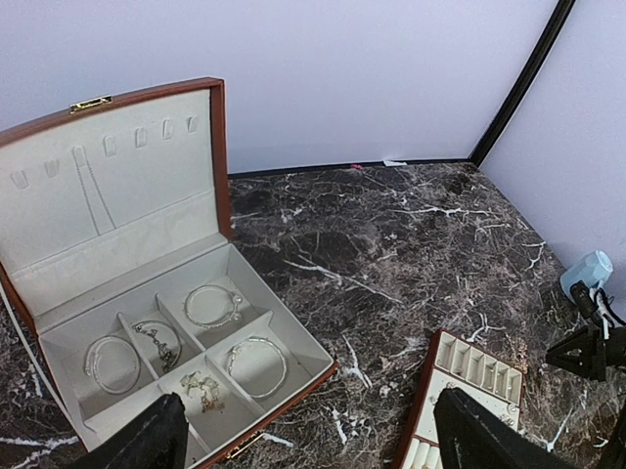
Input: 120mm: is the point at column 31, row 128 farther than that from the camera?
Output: Yes.
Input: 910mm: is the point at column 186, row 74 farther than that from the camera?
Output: No.
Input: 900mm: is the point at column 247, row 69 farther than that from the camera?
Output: No.
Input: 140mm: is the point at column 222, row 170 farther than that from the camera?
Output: Yes.
